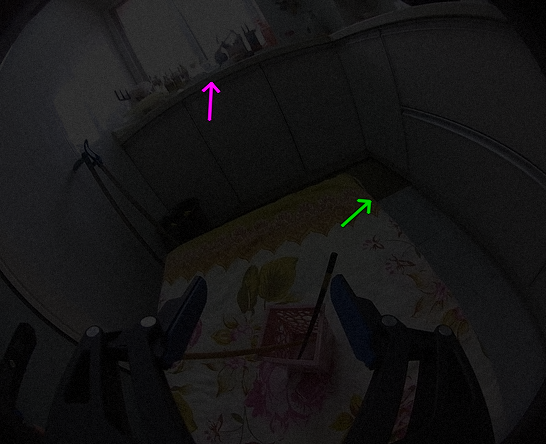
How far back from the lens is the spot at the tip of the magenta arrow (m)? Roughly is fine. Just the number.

0.77

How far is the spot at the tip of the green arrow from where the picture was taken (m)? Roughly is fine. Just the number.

0.45

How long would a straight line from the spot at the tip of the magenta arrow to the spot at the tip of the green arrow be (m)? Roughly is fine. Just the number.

0.84

